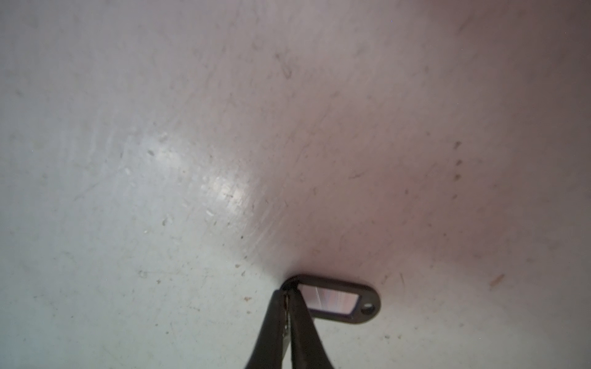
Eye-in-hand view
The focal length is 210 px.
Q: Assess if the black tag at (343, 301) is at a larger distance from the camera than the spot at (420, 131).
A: yes
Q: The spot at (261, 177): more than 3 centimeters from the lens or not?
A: yes
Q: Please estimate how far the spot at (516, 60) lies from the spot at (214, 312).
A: 15.4 centimeters
